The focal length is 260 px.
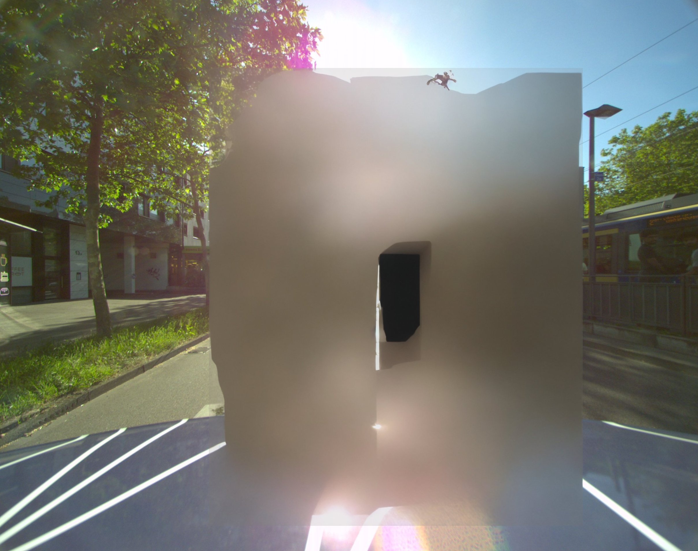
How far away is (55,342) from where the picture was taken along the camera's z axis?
20.9 feet

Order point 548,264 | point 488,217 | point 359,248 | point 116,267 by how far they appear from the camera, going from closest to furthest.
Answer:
point 548,264 < point 116,267 < point 359,248 < point 488,217

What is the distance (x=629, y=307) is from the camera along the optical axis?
4.88 metres

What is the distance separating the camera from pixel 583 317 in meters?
5.76

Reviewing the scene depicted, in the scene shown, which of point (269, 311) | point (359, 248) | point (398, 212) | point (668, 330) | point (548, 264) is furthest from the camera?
point (359, 248)

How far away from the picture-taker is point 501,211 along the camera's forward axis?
2371cm

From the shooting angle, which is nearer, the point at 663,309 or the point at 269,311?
the point at 663,309

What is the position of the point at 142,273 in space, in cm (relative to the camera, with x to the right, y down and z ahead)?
(-1811, -16, 2274)

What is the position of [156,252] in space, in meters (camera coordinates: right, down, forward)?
(-16.92, -2.05, 22.84)

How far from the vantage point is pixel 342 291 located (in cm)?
872

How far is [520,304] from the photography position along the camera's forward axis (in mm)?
7574

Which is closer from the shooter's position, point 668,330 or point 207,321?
point 668,330

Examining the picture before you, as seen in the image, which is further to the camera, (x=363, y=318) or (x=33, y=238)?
(x=33, y=238)

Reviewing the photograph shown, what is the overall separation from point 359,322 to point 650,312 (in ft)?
21.1

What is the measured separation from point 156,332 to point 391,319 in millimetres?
6917

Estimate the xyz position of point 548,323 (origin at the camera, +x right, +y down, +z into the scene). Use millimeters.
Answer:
(4795, 1165, 6428)

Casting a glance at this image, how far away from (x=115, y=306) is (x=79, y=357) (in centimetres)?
1097

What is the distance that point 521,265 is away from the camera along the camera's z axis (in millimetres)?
7791

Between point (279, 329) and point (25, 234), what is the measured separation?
12470 millimetres

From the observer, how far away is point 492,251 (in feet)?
49.9

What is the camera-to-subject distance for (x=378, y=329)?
7751 millimetres

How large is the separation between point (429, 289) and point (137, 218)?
1979 centimetres

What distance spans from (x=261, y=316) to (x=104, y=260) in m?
21.4
